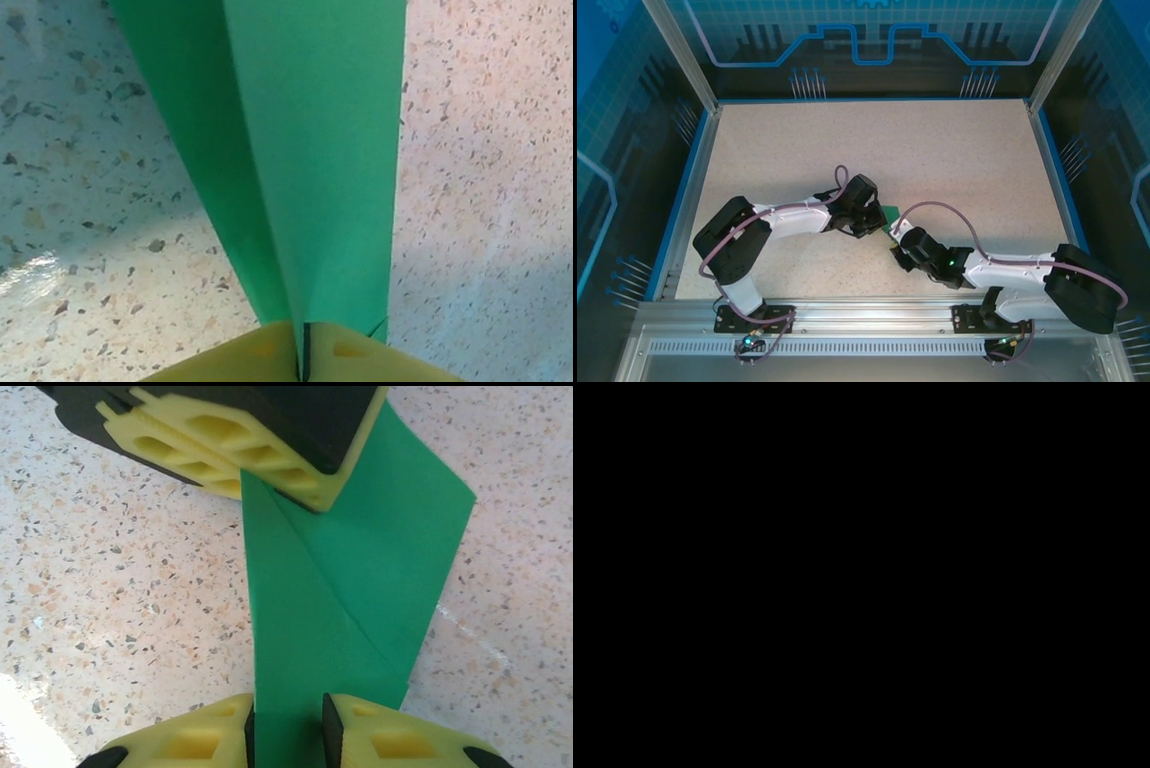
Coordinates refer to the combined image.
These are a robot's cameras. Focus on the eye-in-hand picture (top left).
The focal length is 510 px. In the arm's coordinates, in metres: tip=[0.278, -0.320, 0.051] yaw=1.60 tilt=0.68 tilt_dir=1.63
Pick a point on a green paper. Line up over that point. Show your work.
Green paper: pixel (304, 111)
Going straight down, the gripper lands at: (199, 246)
Error right in the picture ≈ 0.030 m
Error up in the picture ≈ 0.029 m
Picture right, in the arm's axes = (cos(yaw), sin(yaw)) = (cos(1.60), sin(1.60)) = (-0.029, 1.000)
Picture up, in the arm's axes = (-sin(yaw), cos(yaw)) = (-1.000, -0.029)
Move = error right × picture right + error up × picture up = 0.030 × (-0.029, 1.000) + 0.029 × (-1.000, -0.029) = (-0.030, 0.029) m
Goal = tip + move = (0.278, -0.320) + (-0.030, 0.029) = (0.248, -0.291) m
Distance to move = √((-0.030)² + 0.029²) = 0.042 m
Lined up before the move (within 0.02 m)? 0.042 ≥ 0.02, so no
